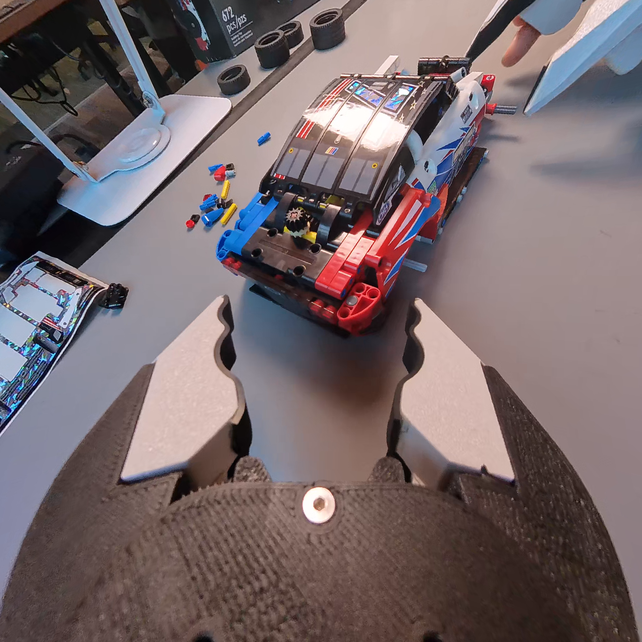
more distant: the grey table at (521, 312) or the surface at (474, 614): The grey table at (521, 312)
point-to-point distance the surface at (352, 259)–the lego car at (361, 180): 4.2 cm
the lego car at (361, 180) depth value: 14.1 cm
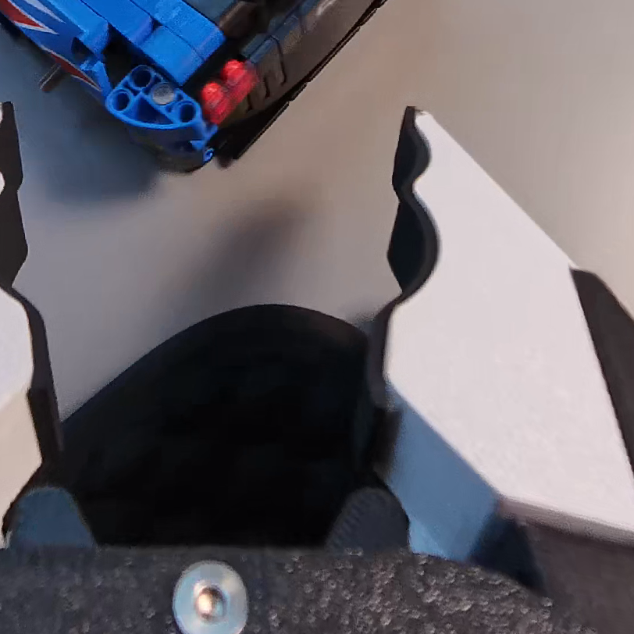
more distant: the surface at (349, 130) or the surface at (448, 500): The surface at (349, 130)
point-to-point distance the surface at (448, 500)–the surface at (374, 589): 2.1 cm
the surface at (134, 221) depth value: 18.0 cm
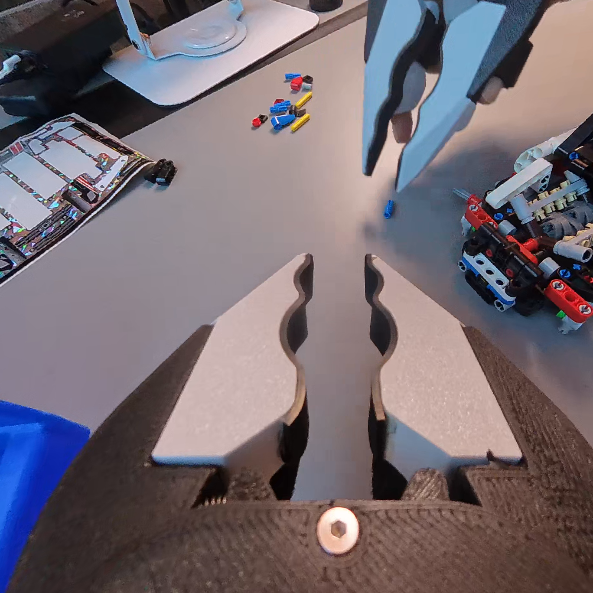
more distant: the surface at (89, 454) or the small blue pin at (389, 209): The small blue pin at (389, 209)
point-to-point distance the shiny sticker sheet at (14, 200)–the small blue pin at (389, 209): 30.7 cm
the shiny sticker sheet at (14, 200) depth value: 32.1 cm
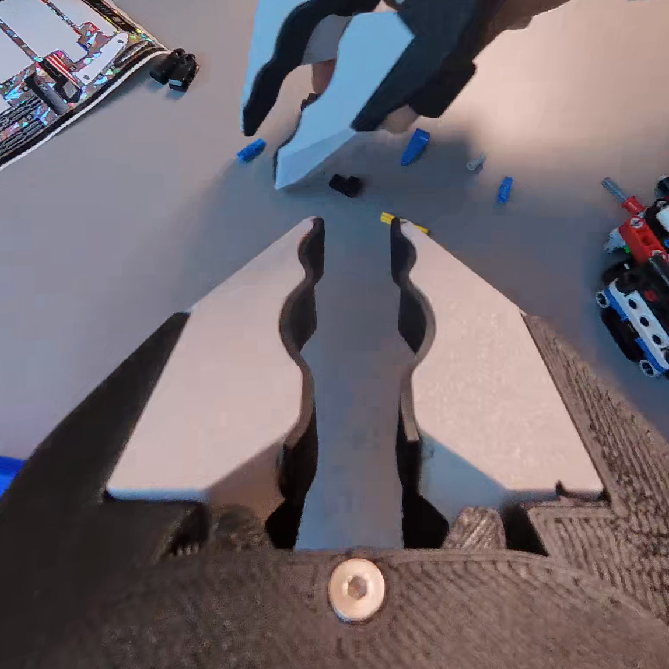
more distant: the blue wedge at (415, 146) or the surface at (416, 417): The blue wedge at (415, 146)
point-to-point distance the small blue pin at (251, 149)–the blue wedge at (415, 146): 8.4 cm
the small blue pin at (251, 149) depth value: 23.3 cm
